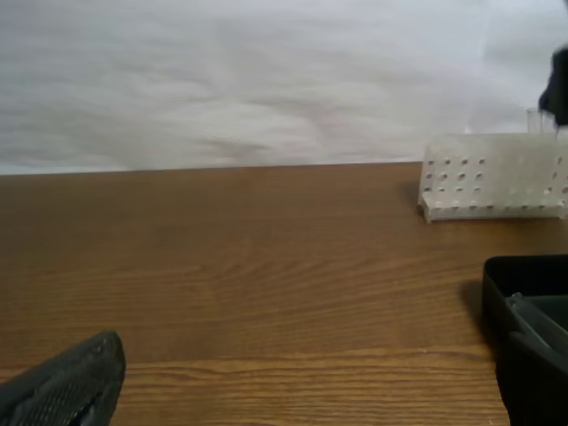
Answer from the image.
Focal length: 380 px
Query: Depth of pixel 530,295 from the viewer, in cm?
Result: 34.3cm
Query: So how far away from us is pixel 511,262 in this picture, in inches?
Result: 13.0in
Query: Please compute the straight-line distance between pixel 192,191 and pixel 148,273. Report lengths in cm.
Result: 19.1cm
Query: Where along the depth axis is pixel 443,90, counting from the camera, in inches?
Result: 22.5in
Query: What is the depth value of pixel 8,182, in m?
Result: 0.638m
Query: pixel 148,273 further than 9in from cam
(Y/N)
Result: Y
